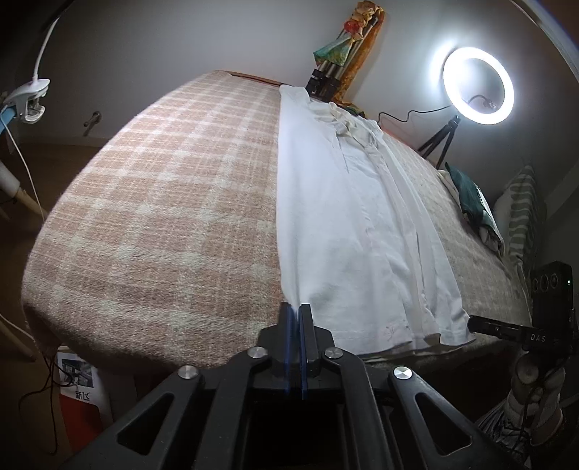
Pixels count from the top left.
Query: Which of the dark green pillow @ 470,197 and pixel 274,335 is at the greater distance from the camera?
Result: The dark green pillow @ 470,197.
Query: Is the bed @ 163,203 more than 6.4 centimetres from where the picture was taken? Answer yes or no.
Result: Yes.
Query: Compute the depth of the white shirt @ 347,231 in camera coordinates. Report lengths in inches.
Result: 8 inches.
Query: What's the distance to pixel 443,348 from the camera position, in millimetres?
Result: 166 millimetres.
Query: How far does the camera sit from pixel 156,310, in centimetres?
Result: 11 centimetres.
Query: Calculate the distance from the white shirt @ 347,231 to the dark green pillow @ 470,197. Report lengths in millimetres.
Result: 455 millimetres.
